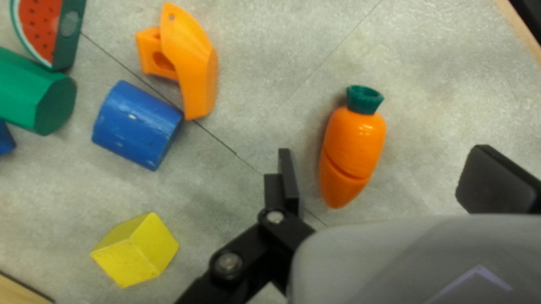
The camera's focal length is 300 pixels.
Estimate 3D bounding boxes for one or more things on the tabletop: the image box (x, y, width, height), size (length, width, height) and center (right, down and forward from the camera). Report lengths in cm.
- orange plastic clip: [136, 2, 82, 118]; [5.3, 3.9, 2.9]; [-4.5, -4.9, 16.8] cm
- orange toy carrot: [319, 86, 67, 122]; [7.5, 3.1, 3.2]; [4.6, -0.2, 18.7] cm
- blue block: [92, 81, 91, 90]; [4.1, 3.7, 3.1]; [-7.6, -1.9, 18.4] cm

